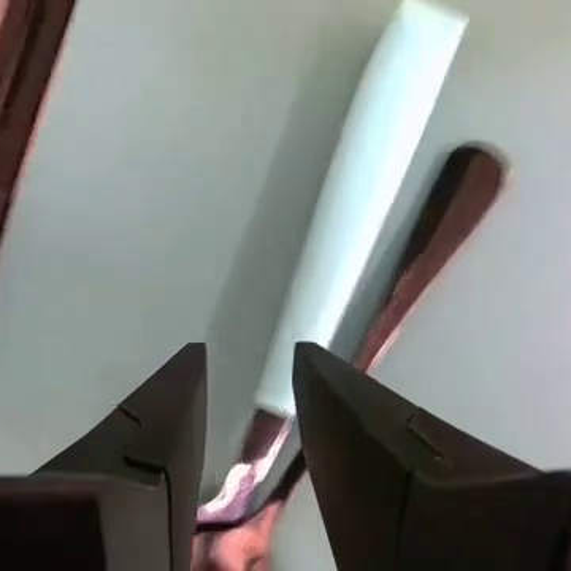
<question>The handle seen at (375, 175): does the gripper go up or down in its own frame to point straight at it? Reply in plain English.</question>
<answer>In the gripper's own frame, the vertical direction toward the handle seen at (375, 175) is up.</answer>
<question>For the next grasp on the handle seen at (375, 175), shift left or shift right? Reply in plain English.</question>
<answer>From the hand's current position, the handle seen at (375, 175) is to the right.</answer>
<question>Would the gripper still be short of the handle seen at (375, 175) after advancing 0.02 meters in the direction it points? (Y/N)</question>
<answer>Y</answer>
